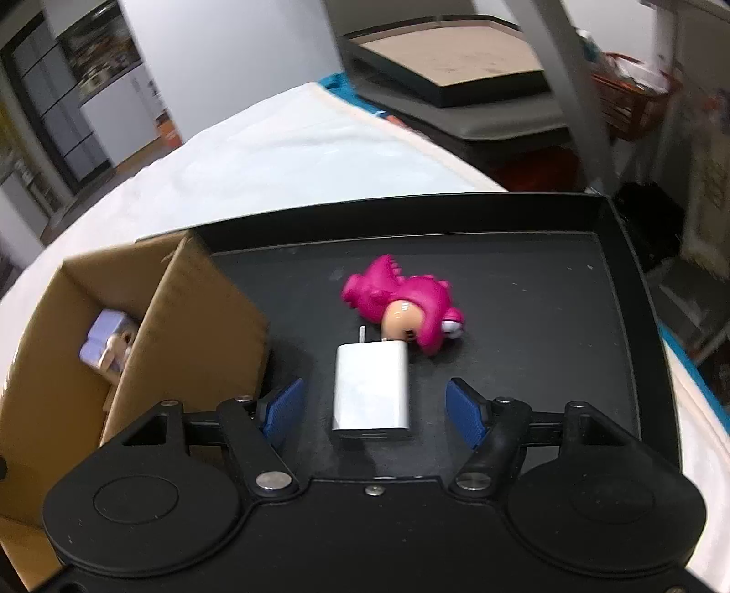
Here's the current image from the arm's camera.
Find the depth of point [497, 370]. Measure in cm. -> 17.4cm
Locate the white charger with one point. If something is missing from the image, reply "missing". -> [372, 388]
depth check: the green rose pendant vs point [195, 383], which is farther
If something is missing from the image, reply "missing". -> missing
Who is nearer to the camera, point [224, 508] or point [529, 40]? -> Point [224, 508]
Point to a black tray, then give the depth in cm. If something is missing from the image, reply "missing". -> [547, 283], 19.7cm
